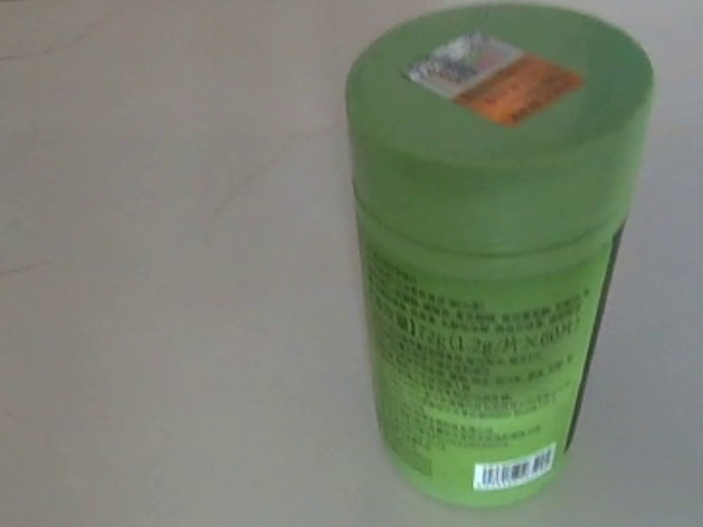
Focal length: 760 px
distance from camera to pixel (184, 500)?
The depth of pixel (184, 500) is 0.195 m.
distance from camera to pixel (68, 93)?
The depth of pixel (68, 93) is 0.353 m.
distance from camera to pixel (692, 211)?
The depth of pixel (692, 211) is 0.256 m.
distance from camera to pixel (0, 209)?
The depth of pixel (0, 209) is 0.293 m.
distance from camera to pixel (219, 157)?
The depth of pixel (219, 157) is 0.303 m.
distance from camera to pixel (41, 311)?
The depth of pixel (41, 311) is 0.250 m.
